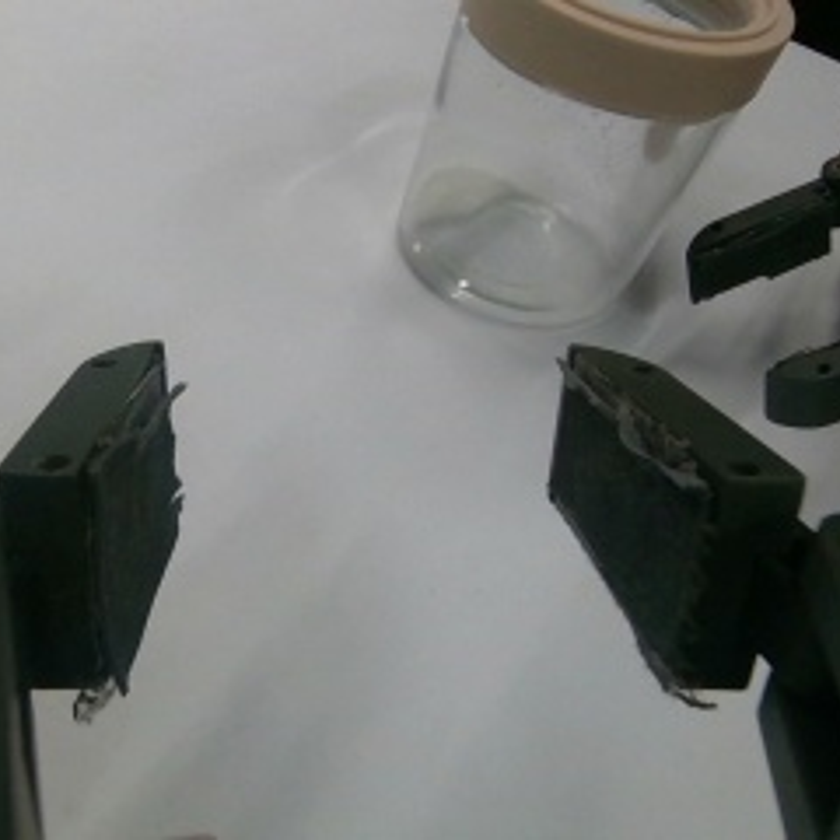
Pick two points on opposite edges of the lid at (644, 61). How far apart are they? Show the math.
Actual span ~ 6.1 cm
Opposite edges: (502, 61), (771, 61)
Span in pixels = 771 - 502 = 269 px
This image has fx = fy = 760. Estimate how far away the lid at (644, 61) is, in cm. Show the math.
Distance = focal length * actual span / span in pixels = 760 * 6.1 / 269 = 17.2 cm
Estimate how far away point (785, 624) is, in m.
0.072
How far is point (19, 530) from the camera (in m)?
0.078
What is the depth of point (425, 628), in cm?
17.5
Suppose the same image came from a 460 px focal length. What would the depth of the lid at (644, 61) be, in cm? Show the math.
Distance = focal length * actual span / span in pixels = 460 * 6.1 / 269 = 10.4 cm
